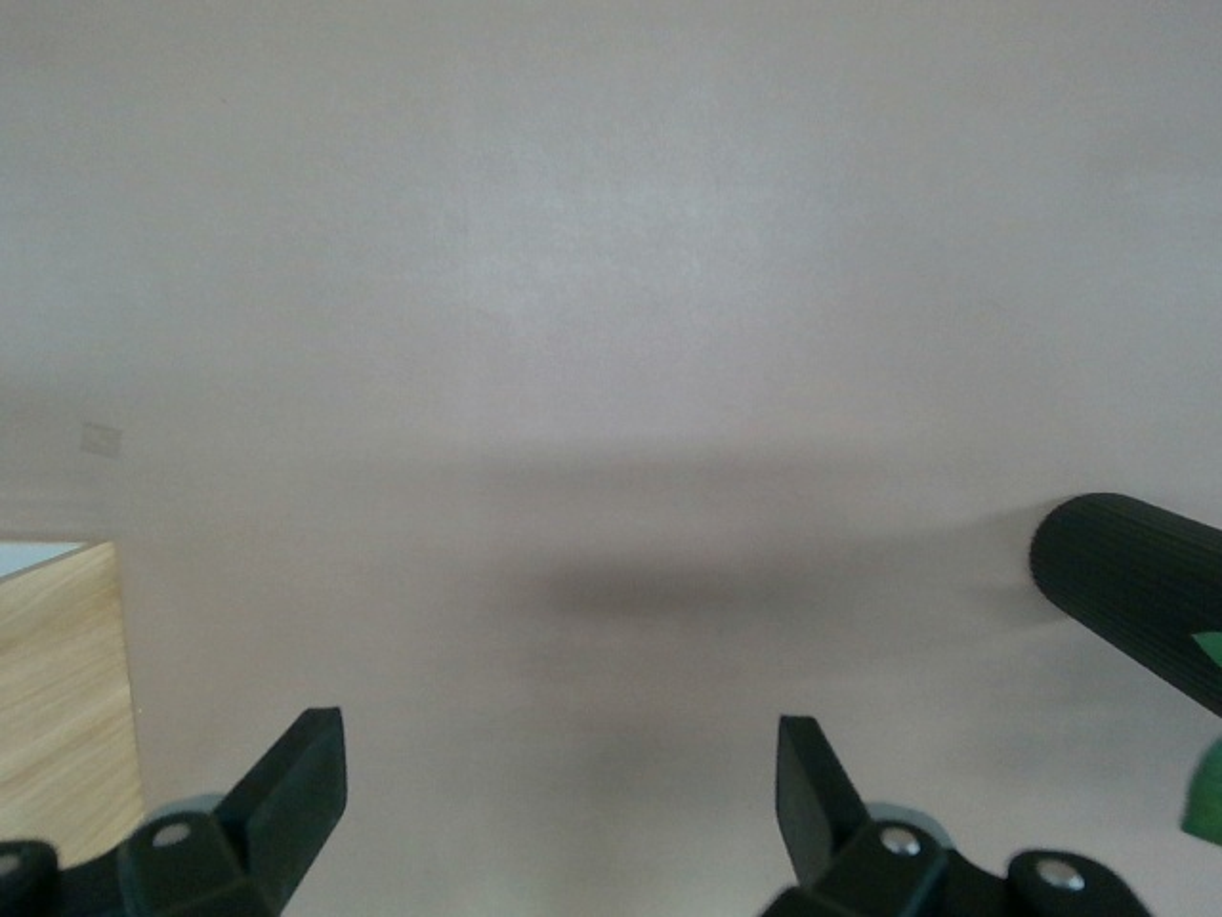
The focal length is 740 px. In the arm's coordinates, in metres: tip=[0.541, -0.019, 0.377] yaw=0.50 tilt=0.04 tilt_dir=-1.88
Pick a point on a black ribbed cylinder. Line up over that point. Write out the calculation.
Black ribbed cylinder: pixel (1121, 564)
Where the gripper would land: (612, 468)
Error right in the image ≈ 0.315 m
Error up in the image ≈ -0.048 m
Image right, in the arm's axes = (cos(yaw), sin(yaw)) = (cos(0.50), sin(0.50)) = (0.878, 0.479)
Image up, in the arm's axes = (-sin(yaw), cos(yaw)) = (-0.479, 0.878)
Move = error right · image right + error up · image up = 0.315 · (0.878, 0.479) + (-0.048) · (-0.479, 0.878) = (0.300, 0.109) m
Target = tip + move = (0.541, -0.019) + (0.300, 0.109) = (0.841, 0.090) m
Length of the move = √(0.300² + 0.109²) = 0.319 m
Lined up before moving (within 0.02 m)? 0.319 ≥ 0.02, so no
